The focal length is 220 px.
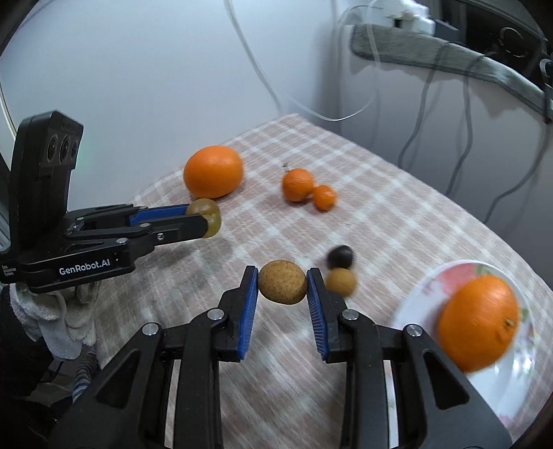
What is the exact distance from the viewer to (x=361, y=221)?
0.210m

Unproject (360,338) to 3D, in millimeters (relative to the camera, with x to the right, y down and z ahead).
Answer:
(29, 40, 64)

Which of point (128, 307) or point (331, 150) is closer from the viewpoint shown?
point (128, 307)

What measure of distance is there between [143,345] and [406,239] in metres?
0.222

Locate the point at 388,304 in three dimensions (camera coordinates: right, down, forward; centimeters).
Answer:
(9.3, 6.7, 15.5)

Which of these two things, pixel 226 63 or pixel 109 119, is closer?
pixel 109 119

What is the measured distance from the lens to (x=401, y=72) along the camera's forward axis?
0.288m

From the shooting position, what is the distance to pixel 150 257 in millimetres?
216

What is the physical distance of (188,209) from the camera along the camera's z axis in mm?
165

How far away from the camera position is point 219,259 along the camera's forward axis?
8.05 inches

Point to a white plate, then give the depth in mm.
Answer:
(414, 306), 121 mm

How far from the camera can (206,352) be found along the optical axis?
0.192 feet

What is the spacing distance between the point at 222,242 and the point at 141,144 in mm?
210

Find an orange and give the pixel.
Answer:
[477, 323]

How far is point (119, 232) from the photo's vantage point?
0.344 ft

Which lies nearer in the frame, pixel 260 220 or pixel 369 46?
pixel 260 220

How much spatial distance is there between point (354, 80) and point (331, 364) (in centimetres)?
51.9

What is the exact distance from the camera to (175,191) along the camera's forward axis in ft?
0.929

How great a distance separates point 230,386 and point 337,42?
0.592 m

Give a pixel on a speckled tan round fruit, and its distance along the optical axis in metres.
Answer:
(282, 286), 0.107 metres
